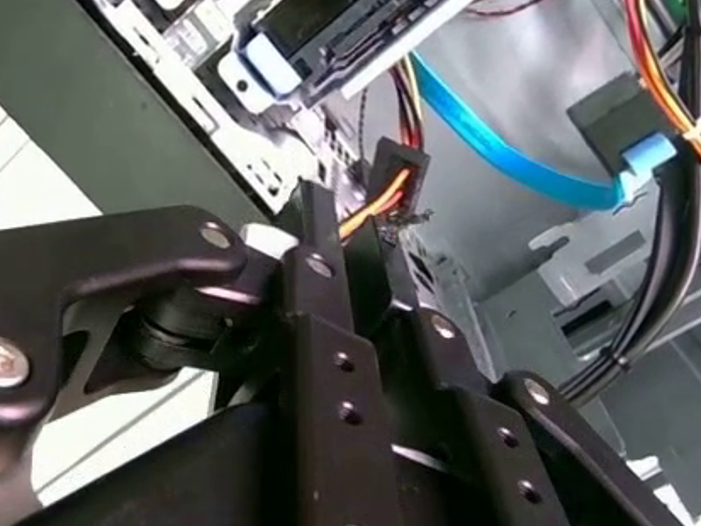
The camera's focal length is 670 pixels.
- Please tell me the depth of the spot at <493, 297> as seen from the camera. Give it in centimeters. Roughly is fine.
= 37
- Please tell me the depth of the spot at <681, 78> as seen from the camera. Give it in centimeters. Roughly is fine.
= 26
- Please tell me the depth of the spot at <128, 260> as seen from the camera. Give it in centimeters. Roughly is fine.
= 9
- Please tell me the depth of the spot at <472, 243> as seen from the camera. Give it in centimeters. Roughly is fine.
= 37
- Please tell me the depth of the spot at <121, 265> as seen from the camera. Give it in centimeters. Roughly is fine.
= 9
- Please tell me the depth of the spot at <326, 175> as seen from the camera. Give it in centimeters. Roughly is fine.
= 28
